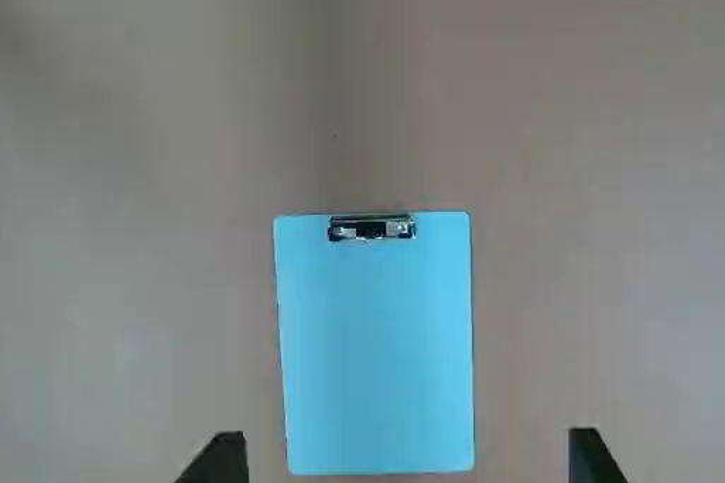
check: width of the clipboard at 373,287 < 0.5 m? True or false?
true
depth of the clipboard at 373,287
about 628 mm
